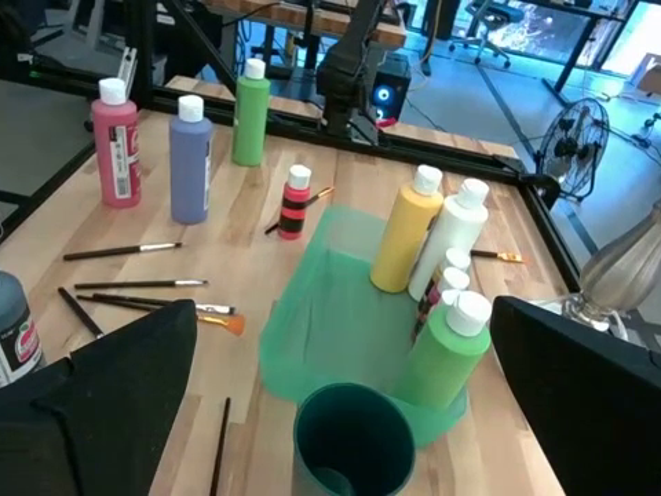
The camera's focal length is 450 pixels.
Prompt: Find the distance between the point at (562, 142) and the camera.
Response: Approximately 2.566 metres.

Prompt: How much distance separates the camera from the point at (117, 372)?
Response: Approximately 0.069 metres.

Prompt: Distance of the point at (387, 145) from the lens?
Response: Approximately 0.862 metres.

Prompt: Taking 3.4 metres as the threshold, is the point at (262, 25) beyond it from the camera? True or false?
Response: False.

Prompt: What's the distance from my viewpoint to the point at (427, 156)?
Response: Approximately 0.861 metres.

